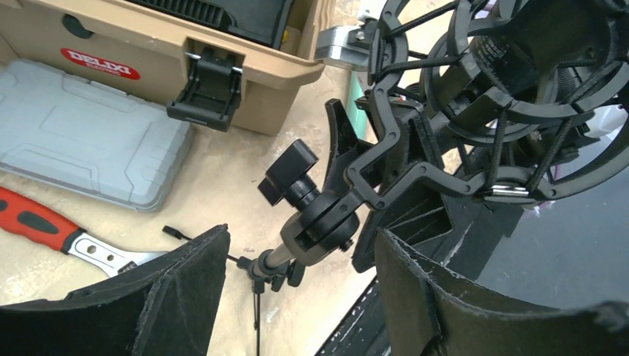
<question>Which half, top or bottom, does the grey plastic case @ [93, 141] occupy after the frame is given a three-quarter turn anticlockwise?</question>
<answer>top</answer>
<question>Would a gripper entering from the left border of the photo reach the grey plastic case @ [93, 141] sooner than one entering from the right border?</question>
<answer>yes</answer>
